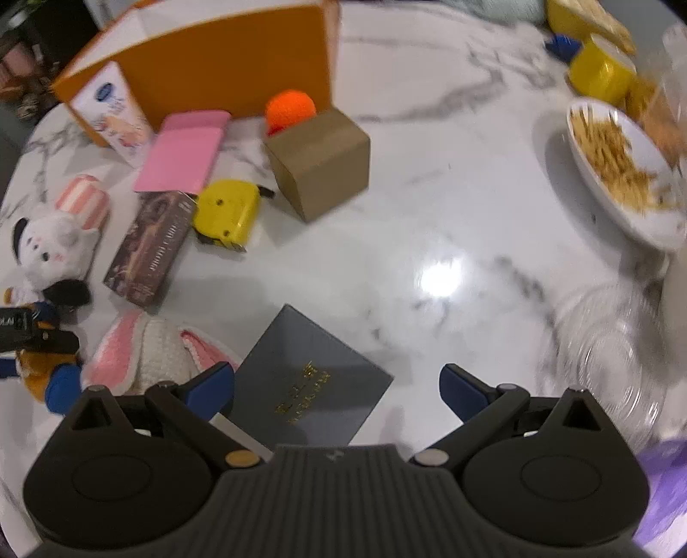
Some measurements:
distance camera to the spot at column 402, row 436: 19 centimeters
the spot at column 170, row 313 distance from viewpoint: 24 centimeters
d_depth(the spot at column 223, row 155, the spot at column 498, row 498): 23 centimeters
